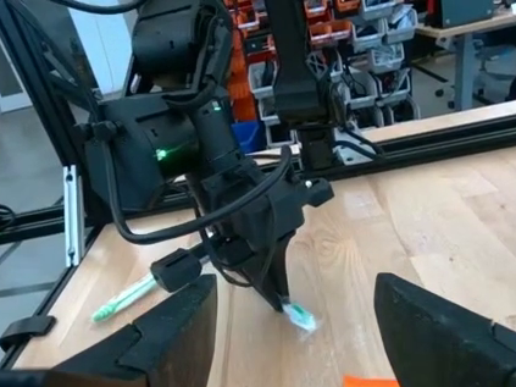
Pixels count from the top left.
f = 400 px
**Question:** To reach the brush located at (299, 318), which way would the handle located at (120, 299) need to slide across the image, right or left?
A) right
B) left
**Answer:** A)

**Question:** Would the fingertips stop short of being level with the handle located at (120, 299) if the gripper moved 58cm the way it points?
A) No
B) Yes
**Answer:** A)

